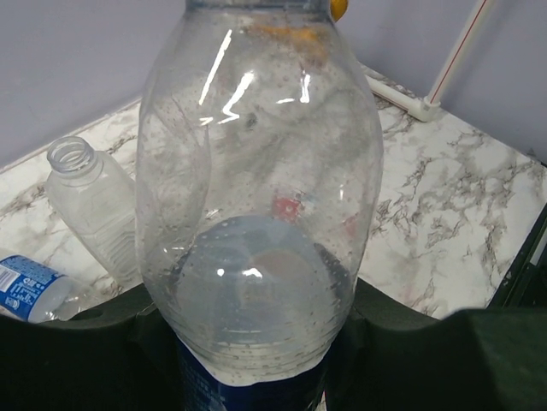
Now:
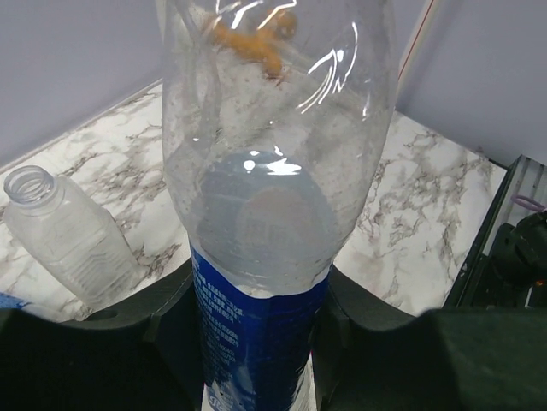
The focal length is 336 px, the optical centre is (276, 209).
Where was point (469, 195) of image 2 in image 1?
[517, 200]
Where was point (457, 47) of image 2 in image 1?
[515, 40]
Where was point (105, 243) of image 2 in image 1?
[139, 220]
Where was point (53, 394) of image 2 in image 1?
on the gripper
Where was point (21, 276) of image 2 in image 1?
[58, 250]
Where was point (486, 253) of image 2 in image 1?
[534, 262]
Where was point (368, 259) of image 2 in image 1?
[404, 259]
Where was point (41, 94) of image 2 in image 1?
[86, 75]
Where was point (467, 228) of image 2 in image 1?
[513, 234]
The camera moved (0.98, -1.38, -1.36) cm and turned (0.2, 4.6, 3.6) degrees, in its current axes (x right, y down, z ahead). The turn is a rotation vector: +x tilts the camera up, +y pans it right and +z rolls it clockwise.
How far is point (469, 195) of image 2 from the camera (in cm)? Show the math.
In image 1: (517, 200)
Lens distortion: small
Without the rotation = (517, 200) rotated by (-0.2, -4.6, -3.6) degrees = (477, 188)
Disparity in x = 477 − 469 = 8 px, too small to triangulate
Estimated depth ≈ 64.9 cm
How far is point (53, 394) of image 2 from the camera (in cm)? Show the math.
In image 1: it moves with the camera, so can't triangulate
Estimated depth ≈ 4.0 cm
